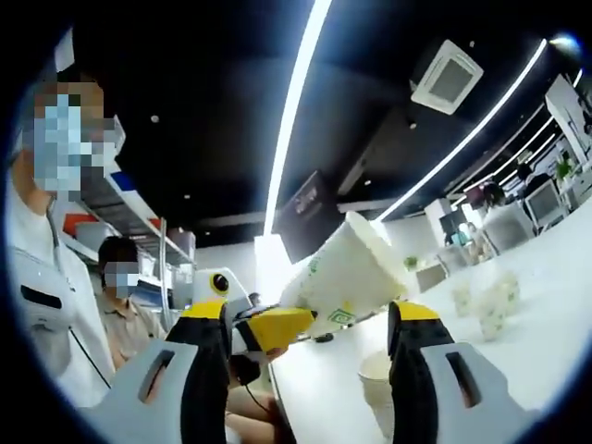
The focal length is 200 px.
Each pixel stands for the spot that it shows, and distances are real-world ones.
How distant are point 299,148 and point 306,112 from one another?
2.153 ft

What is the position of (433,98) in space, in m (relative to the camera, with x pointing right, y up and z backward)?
(1.603, 1.485, -1.746)

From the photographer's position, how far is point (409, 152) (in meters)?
3.222

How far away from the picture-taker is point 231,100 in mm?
1837

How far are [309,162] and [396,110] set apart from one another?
163.2cm

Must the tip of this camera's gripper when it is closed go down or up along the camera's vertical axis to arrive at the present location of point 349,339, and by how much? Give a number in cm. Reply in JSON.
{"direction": "down", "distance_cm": 39.2}

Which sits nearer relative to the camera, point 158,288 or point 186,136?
point 158,288

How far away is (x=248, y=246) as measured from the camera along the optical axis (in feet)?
17.474

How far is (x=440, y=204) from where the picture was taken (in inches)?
203.52

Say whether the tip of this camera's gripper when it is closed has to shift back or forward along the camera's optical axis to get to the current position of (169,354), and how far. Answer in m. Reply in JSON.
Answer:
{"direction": "back", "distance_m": 0.076}

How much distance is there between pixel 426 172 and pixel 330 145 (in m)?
2.720

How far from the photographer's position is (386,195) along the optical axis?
4.681m

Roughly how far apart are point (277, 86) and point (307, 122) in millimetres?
698

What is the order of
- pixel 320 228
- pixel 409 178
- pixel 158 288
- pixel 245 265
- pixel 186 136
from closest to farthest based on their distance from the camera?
pixel 320 228, pixel 158 288, pixel 186 136, pixel 409 178, pixel 245 265

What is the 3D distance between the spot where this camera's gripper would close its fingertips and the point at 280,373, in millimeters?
450

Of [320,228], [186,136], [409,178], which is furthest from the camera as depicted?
[409,178]

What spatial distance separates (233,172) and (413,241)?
5.425 m

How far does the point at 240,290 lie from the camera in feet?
0.702

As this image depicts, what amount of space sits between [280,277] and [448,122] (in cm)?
522.1

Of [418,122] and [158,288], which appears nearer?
[158,288]

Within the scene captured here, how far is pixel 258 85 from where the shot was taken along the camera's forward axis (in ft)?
5.794

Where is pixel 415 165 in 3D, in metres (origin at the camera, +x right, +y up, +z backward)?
(2.355, 1.099, -3.641)

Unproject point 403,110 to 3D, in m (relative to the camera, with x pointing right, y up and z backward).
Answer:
(1.444, 1.565, -2.332)

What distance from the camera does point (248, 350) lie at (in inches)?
4.64

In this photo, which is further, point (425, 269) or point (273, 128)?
point (425, 269)

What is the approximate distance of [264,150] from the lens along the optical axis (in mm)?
2679

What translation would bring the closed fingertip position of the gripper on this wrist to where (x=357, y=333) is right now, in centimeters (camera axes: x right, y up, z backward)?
(18.9, -40.1, -51.8)
